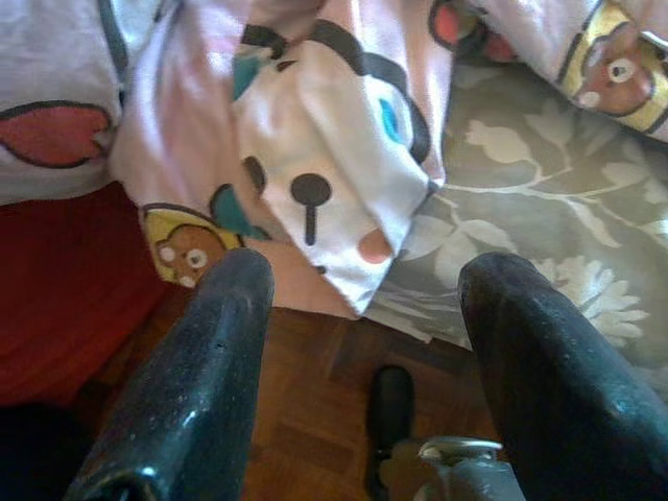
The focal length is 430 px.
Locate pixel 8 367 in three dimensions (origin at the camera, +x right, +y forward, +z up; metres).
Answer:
(-0.367, 0.462, -0.133)

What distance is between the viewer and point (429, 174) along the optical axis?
0.225 metres

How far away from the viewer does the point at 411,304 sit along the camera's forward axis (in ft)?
1.106

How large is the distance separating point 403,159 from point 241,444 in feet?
0.527

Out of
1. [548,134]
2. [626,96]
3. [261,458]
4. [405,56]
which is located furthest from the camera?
[261,458]

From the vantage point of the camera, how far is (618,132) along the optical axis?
26.3cm

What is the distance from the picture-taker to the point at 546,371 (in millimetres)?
64

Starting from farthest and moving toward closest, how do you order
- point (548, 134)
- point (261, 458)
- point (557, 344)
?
point (261, 458) > point (548, 134) > point (557, 344)

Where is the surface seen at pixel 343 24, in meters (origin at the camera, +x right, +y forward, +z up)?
(0.003, 0.187, 0.101)

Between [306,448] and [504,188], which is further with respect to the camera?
[306,448]

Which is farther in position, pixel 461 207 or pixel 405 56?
pixel 461 207

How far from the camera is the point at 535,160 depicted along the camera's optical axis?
0.262m

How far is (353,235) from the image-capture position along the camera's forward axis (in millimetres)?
222

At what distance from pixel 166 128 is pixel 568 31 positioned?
0.228 meters

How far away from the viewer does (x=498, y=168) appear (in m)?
0.262

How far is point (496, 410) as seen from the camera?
8.5 cm

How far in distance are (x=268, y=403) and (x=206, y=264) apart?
45.9cm

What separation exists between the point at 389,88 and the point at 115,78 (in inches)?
6.19

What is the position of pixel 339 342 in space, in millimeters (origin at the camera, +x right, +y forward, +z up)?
(5, 686, -154)

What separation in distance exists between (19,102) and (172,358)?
9.53 inches

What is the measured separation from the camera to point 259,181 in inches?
8.54

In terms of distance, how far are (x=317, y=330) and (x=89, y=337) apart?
32.8 centimetres

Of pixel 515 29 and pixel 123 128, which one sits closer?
pixel 515 29
